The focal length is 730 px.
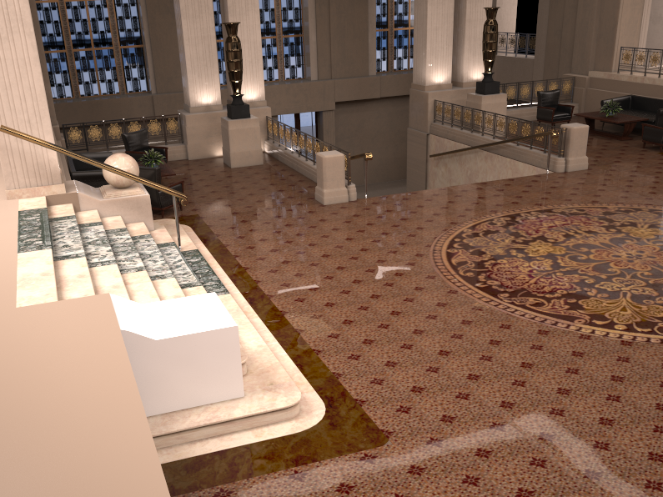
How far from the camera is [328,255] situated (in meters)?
10.0

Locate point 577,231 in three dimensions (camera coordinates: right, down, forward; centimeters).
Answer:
(350, -23, 1070)

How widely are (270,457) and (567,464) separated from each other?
2215 millimetres

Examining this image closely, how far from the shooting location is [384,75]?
25.0m

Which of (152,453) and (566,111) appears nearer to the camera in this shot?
(152,453)

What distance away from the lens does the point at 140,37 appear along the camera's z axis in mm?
22699

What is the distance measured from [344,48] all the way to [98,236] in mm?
17142

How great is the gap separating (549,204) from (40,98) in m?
7.72

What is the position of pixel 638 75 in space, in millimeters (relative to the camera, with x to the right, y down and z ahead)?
(7406, -4133, 18612)

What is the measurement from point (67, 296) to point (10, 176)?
12.0ft

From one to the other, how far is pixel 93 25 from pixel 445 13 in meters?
10.5

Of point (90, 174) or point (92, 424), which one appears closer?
point (92, 424)

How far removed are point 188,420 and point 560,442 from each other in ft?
9.63

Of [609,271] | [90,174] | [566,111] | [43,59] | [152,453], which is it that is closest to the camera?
[152,453]

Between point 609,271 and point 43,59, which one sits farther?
point 43,59

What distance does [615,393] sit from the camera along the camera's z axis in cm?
631

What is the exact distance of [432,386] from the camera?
6507 mm

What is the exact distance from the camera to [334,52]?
24.4m

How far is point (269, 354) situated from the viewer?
6871mm

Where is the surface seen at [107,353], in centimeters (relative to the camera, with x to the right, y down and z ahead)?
(-160, 74, 515)

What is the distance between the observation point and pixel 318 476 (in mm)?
5266

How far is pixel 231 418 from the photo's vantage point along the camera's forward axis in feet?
19.0

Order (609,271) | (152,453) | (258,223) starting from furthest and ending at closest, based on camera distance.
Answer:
(258,223) → (609,271) → (152,453)
